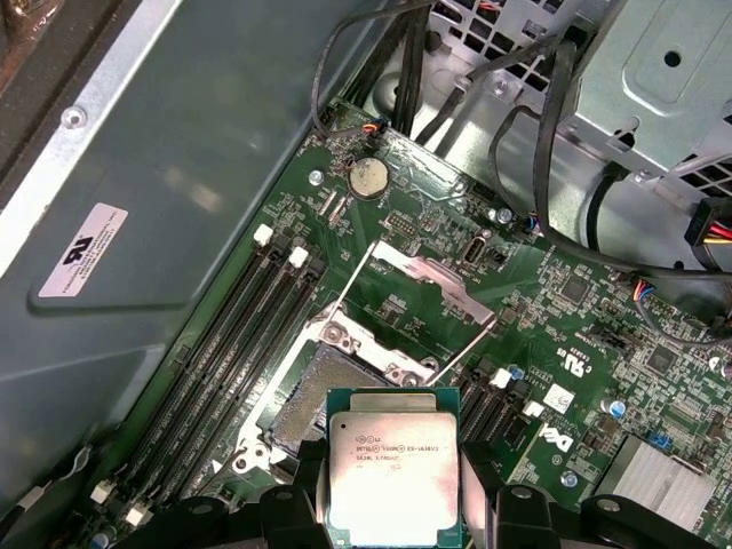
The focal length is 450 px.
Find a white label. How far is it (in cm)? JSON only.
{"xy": [74, 268], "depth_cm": 12.5}
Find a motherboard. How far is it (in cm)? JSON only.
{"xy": [380, 271], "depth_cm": 23.6}
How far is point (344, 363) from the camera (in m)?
0.231
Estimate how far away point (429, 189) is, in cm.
23.8
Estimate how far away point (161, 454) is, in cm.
23.1
